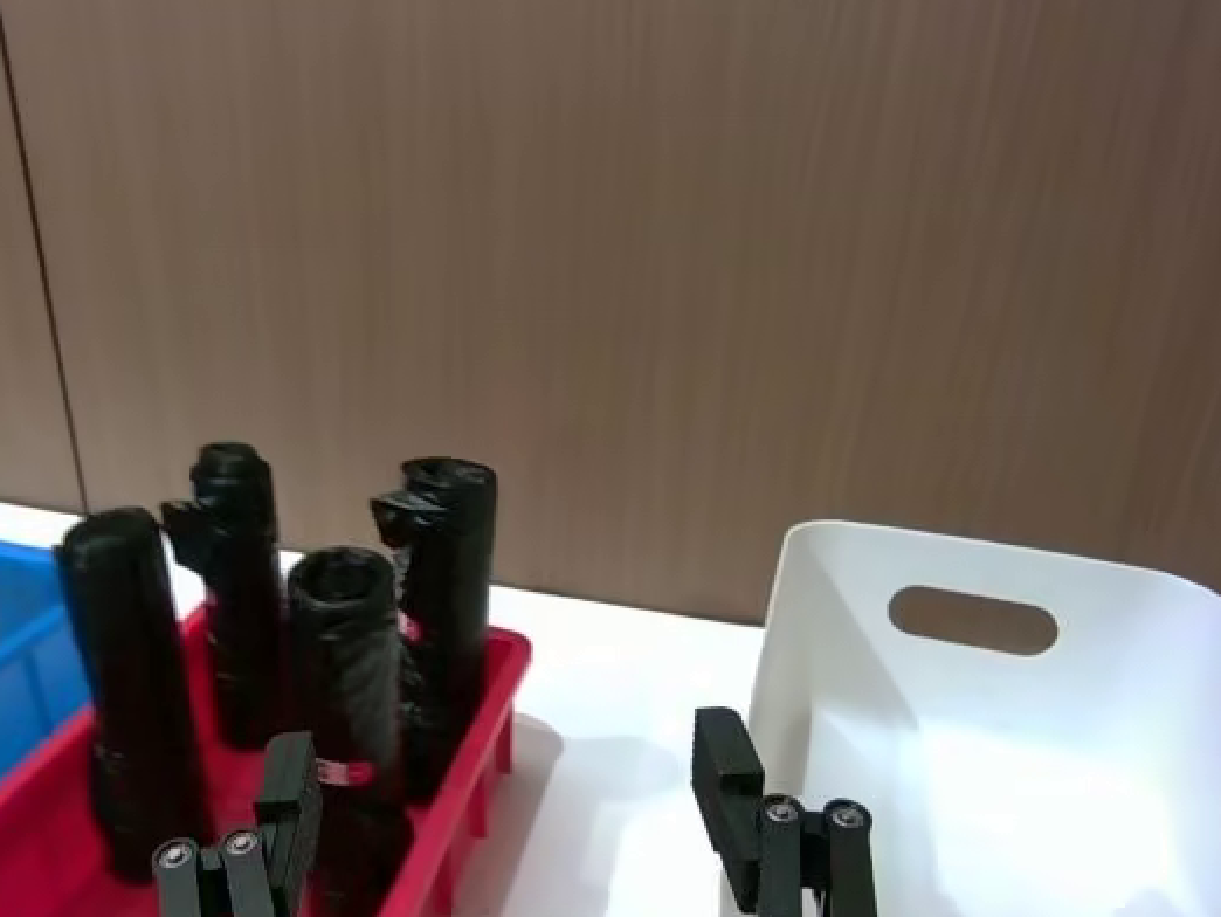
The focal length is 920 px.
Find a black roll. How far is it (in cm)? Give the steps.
Position in the image: (148, 798)
Edge pixels: (93, 701), (185, 686)
Size in the image = √((185 - 93)² + (701 - 686)²) = 93 px
Physical size ≈ 3.6 cm
Depth = focal length · physical size / size in the image = 920 · 3.6 / 93 = 35.6 cm
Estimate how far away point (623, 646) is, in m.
0.587
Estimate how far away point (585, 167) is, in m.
0.536
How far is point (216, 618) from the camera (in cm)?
45.8
